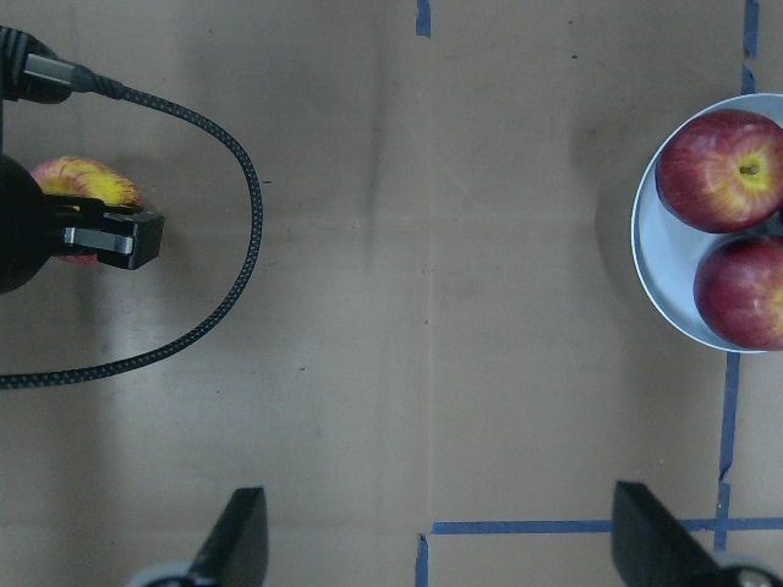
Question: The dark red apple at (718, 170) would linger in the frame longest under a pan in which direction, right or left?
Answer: right

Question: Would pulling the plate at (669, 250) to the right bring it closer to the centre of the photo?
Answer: no

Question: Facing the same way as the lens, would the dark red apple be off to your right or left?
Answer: right

